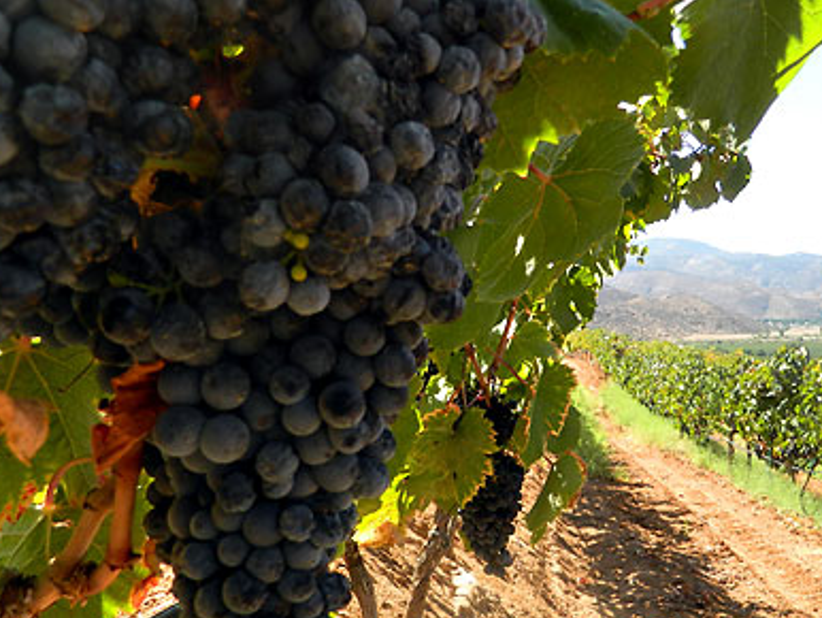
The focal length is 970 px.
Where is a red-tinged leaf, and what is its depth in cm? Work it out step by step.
Pixel: (128, 416)
Opposite edges: (101, 472), (154, 363)
Size in the image = sqrt((154 - 101)^2 + (472 - 363)^2) = 121 px
True size ≈ 4.7 cm
Depth = focal length * true size / size in the image = 970 * 4.7 / 121 = 37.7 cm
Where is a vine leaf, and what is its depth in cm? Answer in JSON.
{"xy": [62, 440], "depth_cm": 46.1}
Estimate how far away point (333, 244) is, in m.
0.335
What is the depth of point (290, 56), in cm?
33.7
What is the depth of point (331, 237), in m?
0.334
